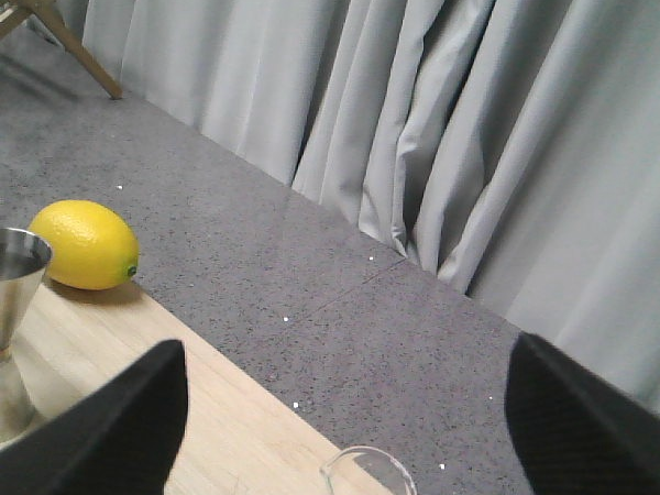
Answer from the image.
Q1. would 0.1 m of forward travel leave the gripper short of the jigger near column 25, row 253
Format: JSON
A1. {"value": true}

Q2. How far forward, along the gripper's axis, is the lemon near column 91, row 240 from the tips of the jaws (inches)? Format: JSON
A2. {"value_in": 10.8}

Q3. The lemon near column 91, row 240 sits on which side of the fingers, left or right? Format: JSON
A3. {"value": "left"}

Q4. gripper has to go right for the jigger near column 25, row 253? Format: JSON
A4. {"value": false}

